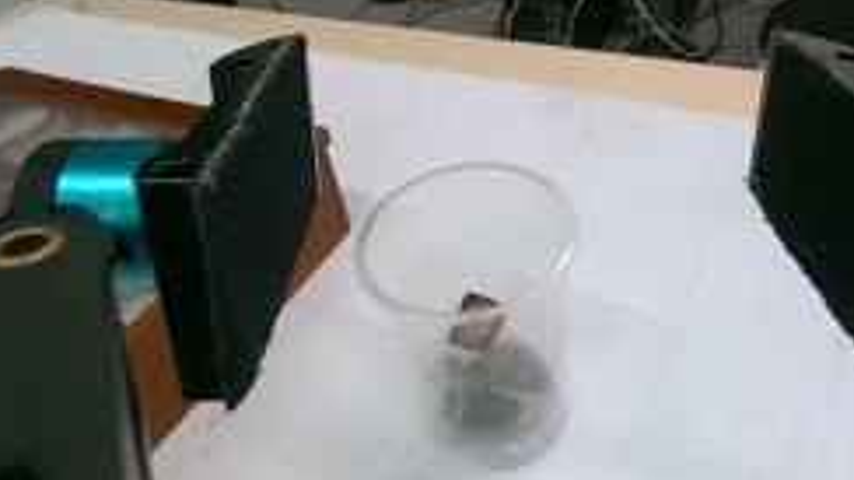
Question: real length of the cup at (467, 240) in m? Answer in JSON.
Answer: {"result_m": 0.100}

